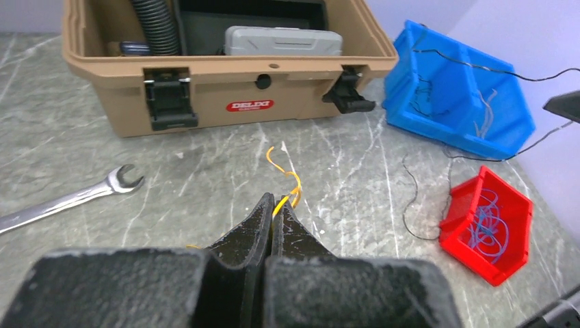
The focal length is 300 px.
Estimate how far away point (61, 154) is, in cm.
41.4
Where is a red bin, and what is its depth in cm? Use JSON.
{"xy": [486, 225], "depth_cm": 57.7}
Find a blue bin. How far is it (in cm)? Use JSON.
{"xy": [436, 106], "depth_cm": 70.2}
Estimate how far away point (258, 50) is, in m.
0.442
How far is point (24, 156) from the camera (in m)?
0.399
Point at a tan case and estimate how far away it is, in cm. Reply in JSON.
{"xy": [317, 76], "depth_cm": 41.2}
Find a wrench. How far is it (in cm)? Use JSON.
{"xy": [113, 186], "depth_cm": 41.2}
